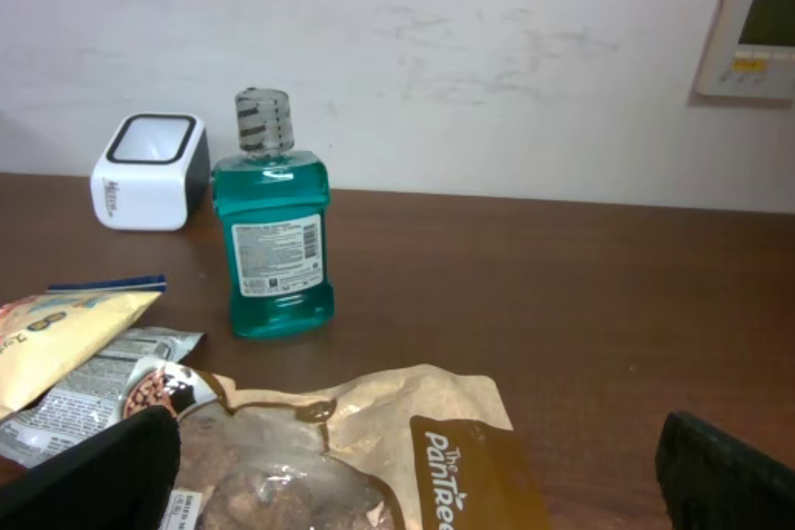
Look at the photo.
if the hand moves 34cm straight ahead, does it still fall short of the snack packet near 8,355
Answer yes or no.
No
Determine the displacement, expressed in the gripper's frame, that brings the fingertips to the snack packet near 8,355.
22.2cm to the left, 9.1cm down and 14.7cm forward
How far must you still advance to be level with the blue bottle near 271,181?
23.3cm
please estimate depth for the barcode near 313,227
34.4cm
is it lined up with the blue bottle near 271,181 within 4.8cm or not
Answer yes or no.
No
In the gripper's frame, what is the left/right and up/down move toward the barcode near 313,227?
7.2cm to the left and 5.7cm down
